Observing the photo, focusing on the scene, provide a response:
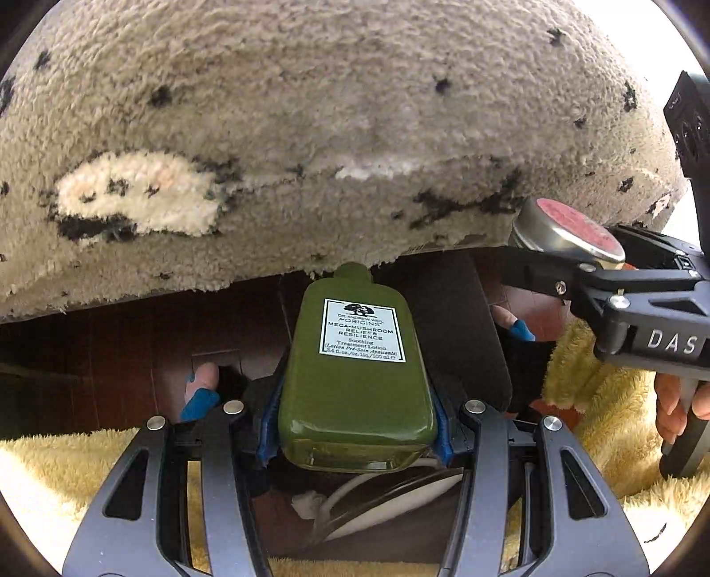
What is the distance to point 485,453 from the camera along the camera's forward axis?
5.4cm

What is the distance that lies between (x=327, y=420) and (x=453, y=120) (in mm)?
120

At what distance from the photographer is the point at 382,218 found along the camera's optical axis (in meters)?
0.153

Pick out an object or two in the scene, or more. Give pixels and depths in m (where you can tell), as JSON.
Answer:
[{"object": "tin", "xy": [564, 231], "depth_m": 0.089}, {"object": "grey fleece blanket", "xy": [311, 133], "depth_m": 0.089}, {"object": "flat green lotion bottle", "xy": [360, 377], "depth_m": 0.081}, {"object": "yellow fluffy rug", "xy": [599, 400]}]

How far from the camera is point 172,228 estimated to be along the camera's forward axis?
109 millimetres

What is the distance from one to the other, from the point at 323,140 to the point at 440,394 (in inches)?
3.95

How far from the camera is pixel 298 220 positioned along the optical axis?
134mm

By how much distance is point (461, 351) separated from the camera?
0.786 feet

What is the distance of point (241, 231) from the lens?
0.420 feet

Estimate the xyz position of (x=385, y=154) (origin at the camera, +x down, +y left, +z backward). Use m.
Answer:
(-0.056, -0.013, -0.107)

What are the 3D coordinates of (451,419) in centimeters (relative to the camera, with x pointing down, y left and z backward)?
(4.0, -2.9, -7.2)

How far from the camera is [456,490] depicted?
213mm

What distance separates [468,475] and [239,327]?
423mm

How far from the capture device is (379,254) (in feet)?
0.632

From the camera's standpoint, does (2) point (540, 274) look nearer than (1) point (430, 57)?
No

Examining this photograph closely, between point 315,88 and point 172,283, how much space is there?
5.70 inches

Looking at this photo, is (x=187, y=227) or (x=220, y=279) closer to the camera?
(x=187, y=227)

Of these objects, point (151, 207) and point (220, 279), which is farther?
point (220, 279)
